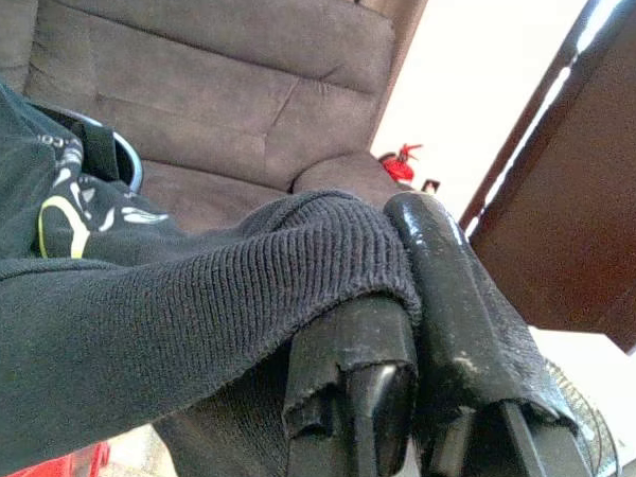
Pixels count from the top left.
Point (307, 100) appears at a camera distance of 1138 mm.
From point (258, 449) to point (214, 312) it is 33 mm.
In this image, the depth of point (164, 73) is roughly 1027 mm.
The distance between the camera and point (43, 352) comes out to 88 mm.
In camera coordinates, point (13, 345) has a depth of 93 mm.
Checking point (258, 449) against point (56, 217), the one with less depth is point (258, 449).
The distance between the lens and point (214, 312) is 69 mm.
